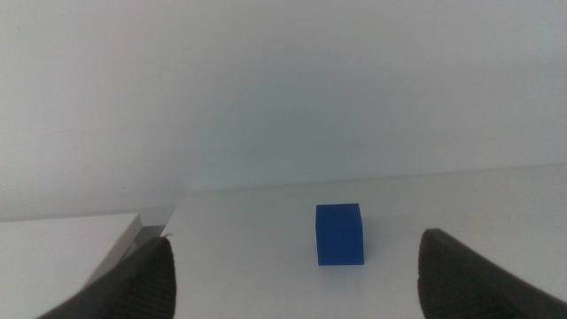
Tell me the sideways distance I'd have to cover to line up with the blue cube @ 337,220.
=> Right by 0.056 m.
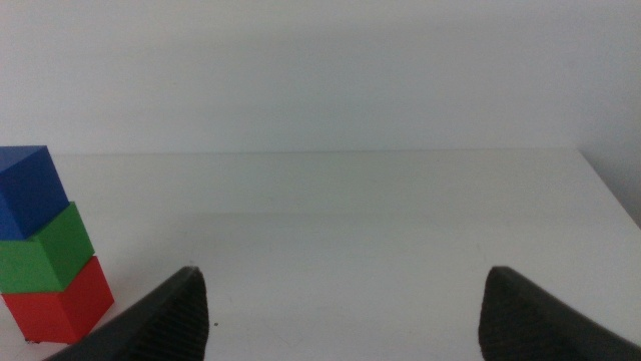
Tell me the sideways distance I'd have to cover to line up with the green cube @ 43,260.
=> Left by 0.209 m.
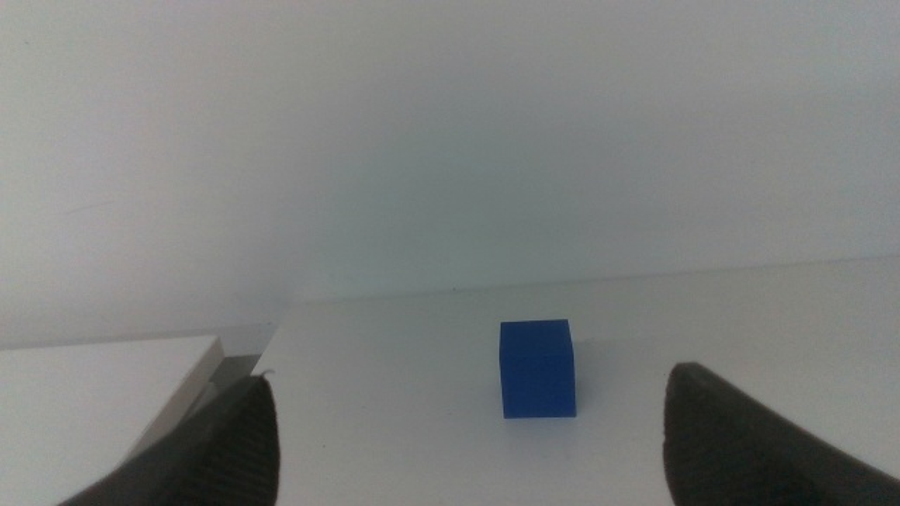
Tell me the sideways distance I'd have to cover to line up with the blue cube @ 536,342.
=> Right by 0.057 m.
